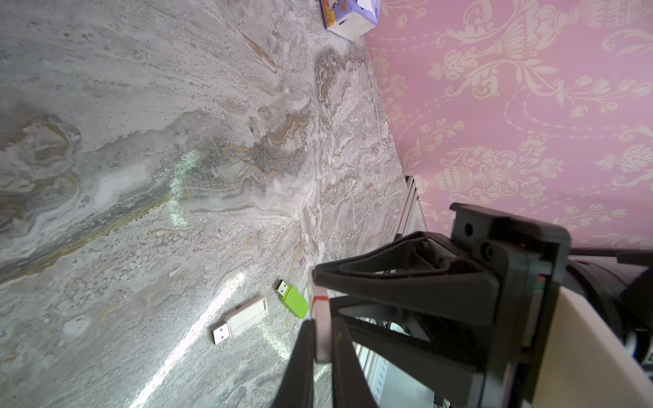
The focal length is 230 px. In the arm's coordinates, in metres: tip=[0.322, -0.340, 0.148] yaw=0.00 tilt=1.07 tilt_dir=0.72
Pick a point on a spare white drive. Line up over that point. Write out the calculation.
Spare white drive: pixel (239, 320)
Spot straight below the gripper: (181, 288)
Offset right in the picture ≈ 0.047 m
Offset up in the picture ≈ -0.032 m
Picture right, in the arm's axes = (cos(yaw), sin(yaw)) = (cos(0.00), sin(0.00)) = (1.000, 0.000)
Picture up, in the arm's axes = (-sin(yaw), cos(yaw)) = (0.000, 1.000)
Move = offset right × picture right + offset up × picture up = 0.047 × (1.000, 0.000) + (-0.032) × (0.000, 1.000) = (0.047, -0.032) m
Target = tip + move = (0.322, -0.340) + (0.047, -0.032) = (0.369, -0.372) m
Distance to move = √(0.047² + (-0.032)²) = 0.057 m
Lined up already (within 0.02 m)? 0.057 ≥ 0.02, so no
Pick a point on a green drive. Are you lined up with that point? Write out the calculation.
Green drive: pixel (292, 299)
Spot straight below the gripper: (181, 288)
Offset right in the picture ≈ 0.111 m
Offset up in the picture ≈ -0.028 m
Picture right, in the arm's axes = (cos(yaw), sin(yaw)) = (cos(0.00), sin(0.00)) = (1.000, 0.000)
Picture up, in the arm's axes = (-sin(yaw), cos(yaw)) = (0.000, 1.000)
Move = offset right × picture right + offset up × picture up = 0.111 × (1.000, 0.000) + (-0.028) × (0.000, 1.000) = (0.111, -0.028) m
Target = tip + move = (0.322, -0.340) + (0.111, -0.028) = (0.433, -0.368) m
Distance to move = √(0.111² + (-0.028)²) = 0.114 m
Lined up (within 0.02 m)? 0.114 ≥ 0.02, so no
